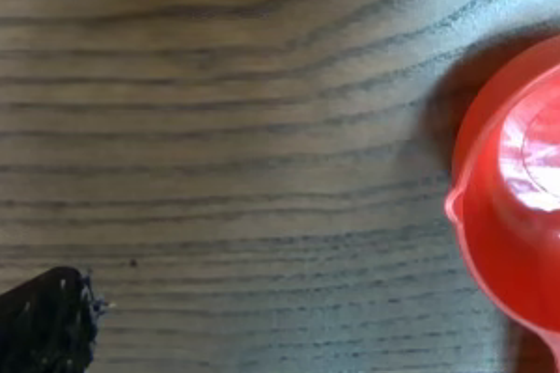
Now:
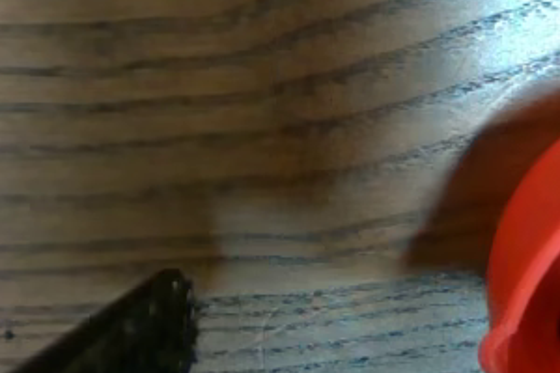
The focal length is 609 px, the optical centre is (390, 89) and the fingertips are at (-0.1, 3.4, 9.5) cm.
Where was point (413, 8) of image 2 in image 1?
[415, 40]
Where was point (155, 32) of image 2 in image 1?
[238, 55]
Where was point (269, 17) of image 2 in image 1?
[317, 46]
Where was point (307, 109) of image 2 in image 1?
[342, 107]
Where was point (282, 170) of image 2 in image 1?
[325, 149]
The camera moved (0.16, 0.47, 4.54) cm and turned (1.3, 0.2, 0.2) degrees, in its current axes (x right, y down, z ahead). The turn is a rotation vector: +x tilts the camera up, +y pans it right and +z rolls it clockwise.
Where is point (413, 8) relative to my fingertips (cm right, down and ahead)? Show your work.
Same point in image 1: (415, 40)
Lens distortion: small
Without the rotation = (415, 40) rotated by (-1.3, -0.2, -0.2) degrees = (413, 54)
Parallax in y = 54 - 8 = 46 px
Pixels from centre = 54 - 89 = -35 px
Depth = (focal length · move down - pixels from centre · move ahead) / parallax = (609 · 0.47 - (-35) · 4.54) / 46 = (286.23 - (-158.9)) / 46 = 445.13 / 46 = 9.7 cm
Right of the camera = (x - centre x) · depth / focal length = (413 - 390) · 9.7 / 609 = 0.4 cm
Down from the camera = (y - centre y) · depth / focal length = (8 - 89) · 9.7 / 609 = -1.3 cm
From the fingertips = (right, down, depth) - fingertips = (0.4, -1.3, 9.7) - (-0.1, 3.4, 9.5) = (0.5, -4.7, 0.2) cm
Would the fingertips close on that exact spot? no
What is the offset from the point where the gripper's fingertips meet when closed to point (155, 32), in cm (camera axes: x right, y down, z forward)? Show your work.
Same point in image 1: (238, 55)
Lens distortion: small
Without the rotation = (238, 55) rotated by (-1.3, -0.2, -0.2) degrees = (236, 69)
Parallax in x = 236 - 155 = 81 px
Pixels from centre = 236 - 390 = -154 px
Depth = (focal length · move right - pixels from centre · move ahead) / parallax = (609 · 0.16 - (-154) · 4.54) / 81 = (97.44 - (-699.16)) / 81 = 796.6 / 81 = 9.8 cm
Right of the camera = (x - centre x) · depth / focal length = (155 - 390) · 9.8 / 609 = -3.8 cm
Down from the camera = (y - centre y) · depth / focal length = (32 - 89) · 9.8 / 609 = -0.9 cm
From the fingertips = (right, down, depth) - fingertips = (-3.8, -0.9, 9.8) - (-0.1, 3.4, 9.5) = (-3.7, -4.3, 0.3) cm
Would the fingertips close on that exact spot? no
